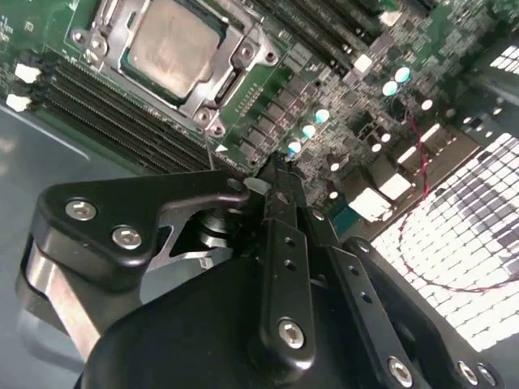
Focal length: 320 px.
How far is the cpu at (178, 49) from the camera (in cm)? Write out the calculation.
Physical span: about 4.0 cm
Edges: (140, 25), (206, 68)
Apparent span = sqrt((206 - 140)^2 + (68 - 25)^2) = 79 px
Distance from the camera = focal length * physical span / apparent span = 320 * 4.0 / 79 = 16.2 cm
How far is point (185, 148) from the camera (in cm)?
21.5
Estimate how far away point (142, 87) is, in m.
0.191
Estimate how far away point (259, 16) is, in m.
0.173
